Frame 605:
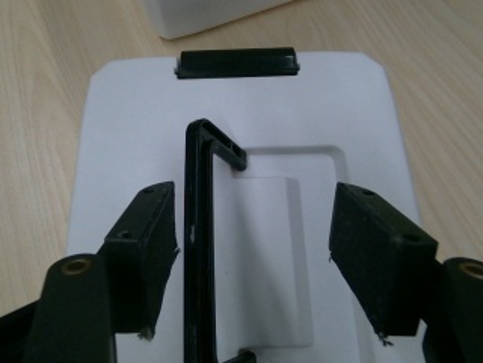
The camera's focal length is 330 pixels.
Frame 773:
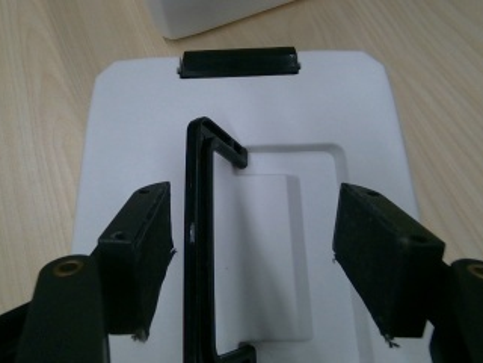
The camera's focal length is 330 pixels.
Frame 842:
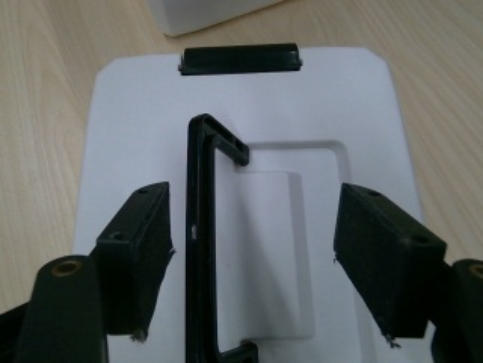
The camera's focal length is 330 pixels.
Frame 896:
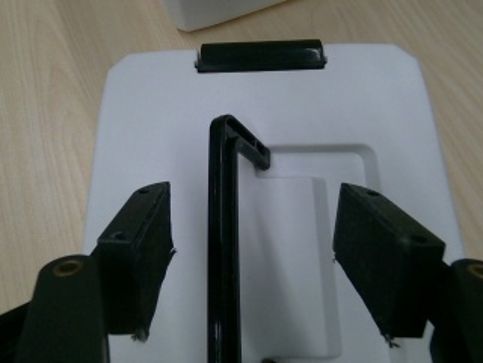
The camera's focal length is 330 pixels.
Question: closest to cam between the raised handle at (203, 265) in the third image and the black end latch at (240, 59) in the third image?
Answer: raised handle

